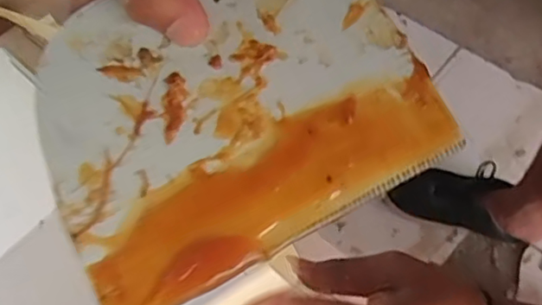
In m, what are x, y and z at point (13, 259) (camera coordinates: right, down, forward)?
(-0.461, 0.190, 1.030)

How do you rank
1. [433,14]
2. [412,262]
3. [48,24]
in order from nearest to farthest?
[412,262], [48,24], [433,14]

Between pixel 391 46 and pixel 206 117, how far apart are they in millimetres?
79

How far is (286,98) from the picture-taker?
0.732 feet

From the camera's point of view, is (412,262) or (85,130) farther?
(412,262)

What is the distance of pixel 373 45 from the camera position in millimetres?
228

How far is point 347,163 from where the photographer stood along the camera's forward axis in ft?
0.72

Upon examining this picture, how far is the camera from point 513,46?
1.24 metres

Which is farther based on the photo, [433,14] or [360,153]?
[433,14]

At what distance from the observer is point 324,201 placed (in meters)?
0.22

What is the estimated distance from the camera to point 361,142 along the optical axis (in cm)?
22.1

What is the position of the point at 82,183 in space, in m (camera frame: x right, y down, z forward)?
(-0.071, 0.011, 0.214)

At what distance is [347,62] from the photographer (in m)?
0.23

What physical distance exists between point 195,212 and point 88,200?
0.04m

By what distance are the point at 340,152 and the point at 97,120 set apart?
9.3 cm

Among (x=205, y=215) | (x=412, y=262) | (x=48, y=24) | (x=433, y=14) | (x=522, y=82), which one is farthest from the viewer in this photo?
(x=433, y=14)

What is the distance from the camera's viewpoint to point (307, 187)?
8.60 inches

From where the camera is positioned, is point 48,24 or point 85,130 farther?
point 48,24

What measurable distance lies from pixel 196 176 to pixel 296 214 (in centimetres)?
4.0

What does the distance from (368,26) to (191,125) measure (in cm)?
8.1

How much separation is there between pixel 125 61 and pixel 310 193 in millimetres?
88

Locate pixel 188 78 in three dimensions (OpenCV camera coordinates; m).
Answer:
(-0.032, -0.029, 0.223)

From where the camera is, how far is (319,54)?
0.743ft
